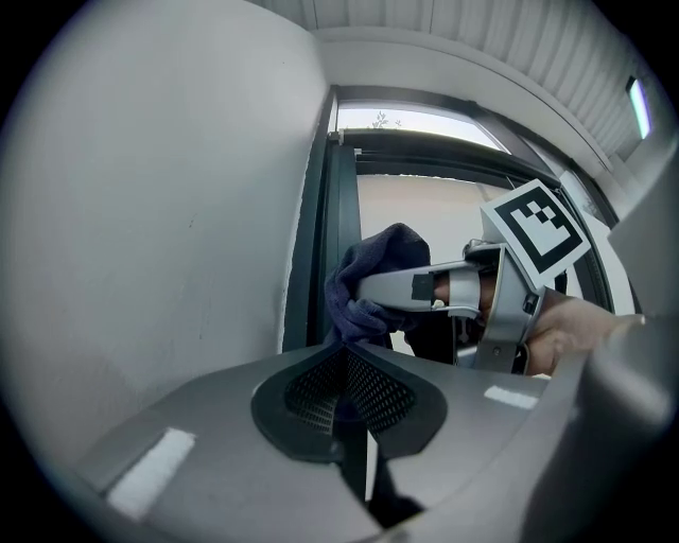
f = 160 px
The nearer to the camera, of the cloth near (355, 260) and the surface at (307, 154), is the cloth near (355, 260).
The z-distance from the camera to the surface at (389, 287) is 12.2 centimetres.
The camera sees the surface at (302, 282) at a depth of 19.5 centimetres.
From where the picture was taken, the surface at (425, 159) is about 31.4 centimetres away.
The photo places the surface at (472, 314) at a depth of 8.9 centimetres.
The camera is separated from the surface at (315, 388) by 7.4 centimetres.
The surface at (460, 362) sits 9.0 centimetres from the camera.
